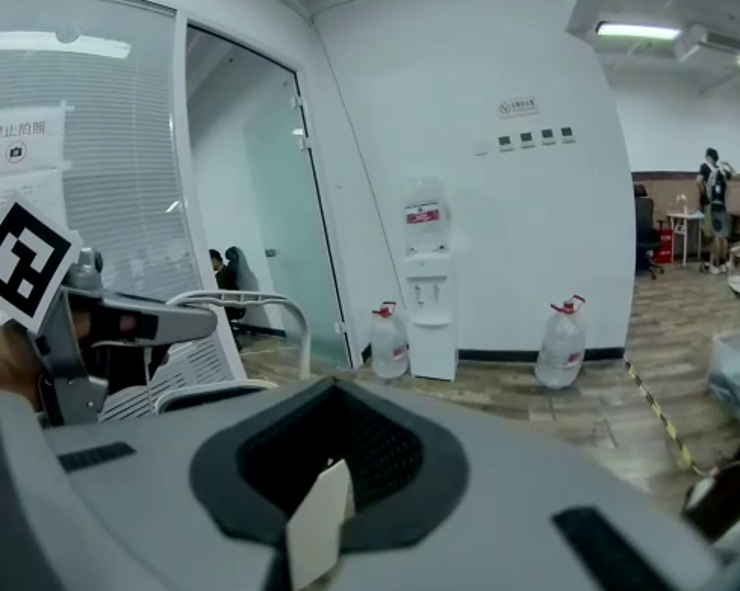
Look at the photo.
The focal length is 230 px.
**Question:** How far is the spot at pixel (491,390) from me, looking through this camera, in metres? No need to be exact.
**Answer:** Close to 1.33 metres.

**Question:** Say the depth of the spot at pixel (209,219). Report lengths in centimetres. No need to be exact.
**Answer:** Roughly 237 centimetres.

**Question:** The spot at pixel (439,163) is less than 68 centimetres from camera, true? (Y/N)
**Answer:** N

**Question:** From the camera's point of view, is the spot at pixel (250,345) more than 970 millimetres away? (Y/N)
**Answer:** Y

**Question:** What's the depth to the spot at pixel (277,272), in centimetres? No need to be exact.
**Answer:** Looks like 195 centimetres.

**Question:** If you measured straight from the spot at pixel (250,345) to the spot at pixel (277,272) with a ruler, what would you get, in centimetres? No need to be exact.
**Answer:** The distance is about 104 centimetres.

